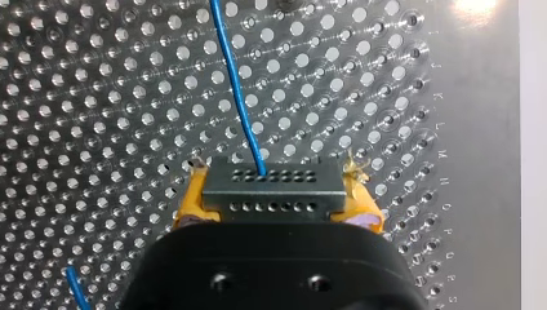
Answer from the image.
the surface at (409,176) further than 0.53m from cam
No.

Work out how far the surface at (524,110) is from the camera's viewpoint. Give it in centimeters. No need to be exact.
Estimated at 25cm.

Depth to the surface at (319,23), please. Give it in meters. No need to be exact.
0.25m, roughly.

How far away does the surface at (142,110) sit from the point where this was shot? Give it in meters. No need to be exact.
0.29m, roughly.

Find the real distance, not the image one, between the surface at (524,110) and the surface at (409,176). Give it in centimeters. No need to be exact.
About 8cm.

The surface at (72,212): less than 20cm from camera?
No.

